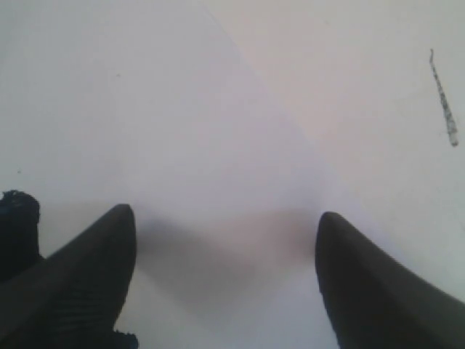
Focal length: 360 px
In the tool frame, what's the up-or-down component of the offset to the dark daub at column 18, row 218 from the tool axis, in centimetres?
up 1.0 cm
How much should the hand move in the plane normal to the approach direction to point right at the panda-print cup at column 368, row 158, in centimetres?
I can't tell, because I don't see any panda-print cup.
